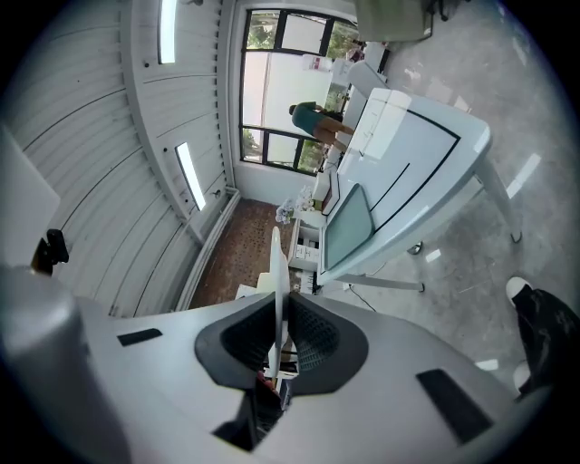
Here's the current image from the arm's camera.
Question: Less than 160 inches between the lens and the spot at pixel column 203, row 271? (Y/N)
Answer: Y.

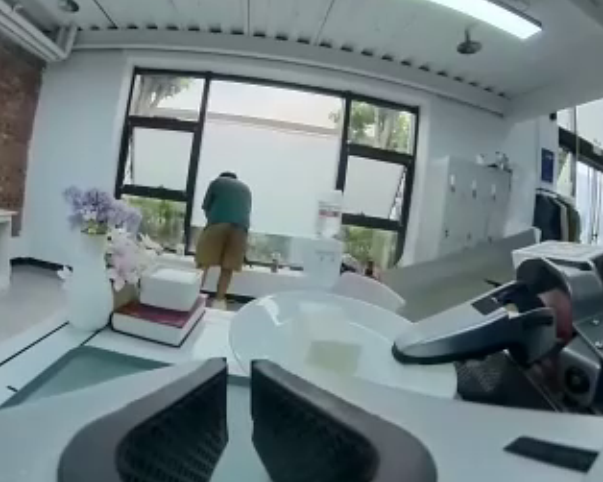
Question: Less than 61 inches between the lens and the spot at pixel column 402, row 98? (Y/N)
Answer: N.

